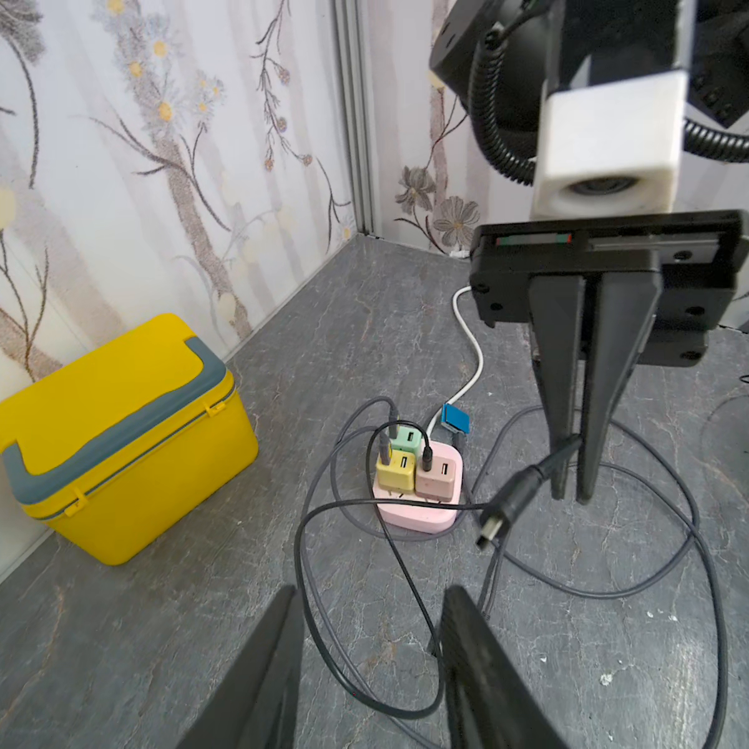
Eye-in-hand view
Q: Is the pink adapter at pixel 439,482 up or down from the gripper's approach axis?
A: down
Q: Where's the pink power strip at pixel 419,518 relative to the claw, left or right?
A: right
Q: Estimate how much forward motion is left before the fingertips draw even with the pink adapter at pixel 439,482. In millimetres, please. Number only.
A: 276
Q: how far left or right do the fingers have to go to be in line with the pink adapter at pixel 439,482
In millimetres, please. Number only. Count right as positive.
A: 78
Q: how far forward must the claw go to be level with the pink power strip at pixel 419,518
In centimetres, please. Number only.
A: 27.4
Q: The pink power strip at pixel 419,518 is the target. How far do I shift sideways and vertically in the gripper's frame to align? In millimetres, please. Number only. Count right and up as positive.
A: 59, -251
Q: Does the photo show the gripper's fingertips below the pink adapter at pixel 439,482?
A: yes
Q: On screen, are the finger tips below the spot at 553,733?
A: no
